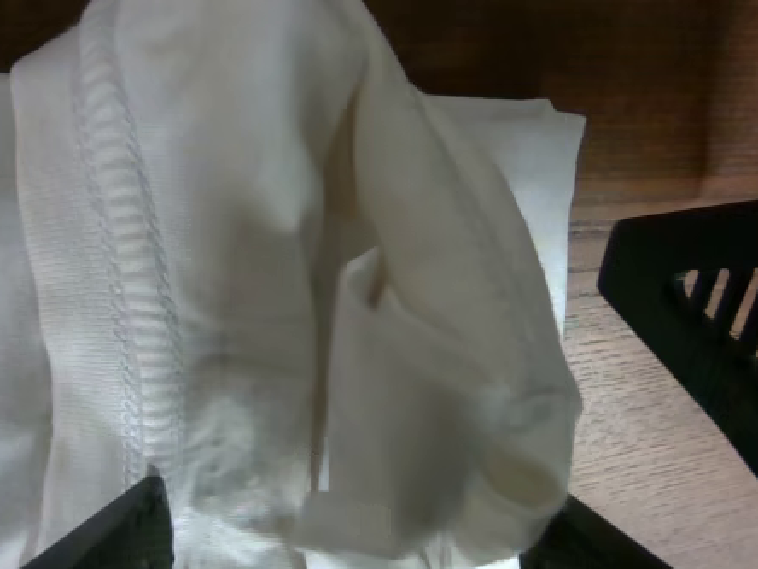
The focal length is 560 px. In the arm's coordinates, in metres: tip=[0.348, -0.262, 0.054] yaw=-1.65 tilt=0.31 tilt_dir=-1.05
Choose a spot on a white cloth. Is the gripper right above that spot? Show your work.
White cloth: pixel (234, 152)
Spot straight below the gripper: (293, 381)
Gap right in the picture ≈ -0.014 m
Gap up in the picture ≈ 0.058 m
Picture right, in the arm's axes = (cos(yaw), sin(yaw)) = (cos(-1.65), sin(-1.65)) = (-0.079, -0.997)
Picture up, in the arm's axes = (-sin(yaw), cos(yaw)) = (0.997, -0.079)
Move = gap right × picture right + gap up × picture up = -0.014 × (-0.079, -0.997) + 0.058 × (0.997, -0.079) = (0.059, 0.009) m
Target = tip + move = (0.348, -0.262) + (0.059, 0.009) = (0.407, -0.253) m
Distance to move = √(0.059² + 0.009²) = 0.060 m
Lined up (within 0.02 m)? 0.060 ≥ 0.02, so no
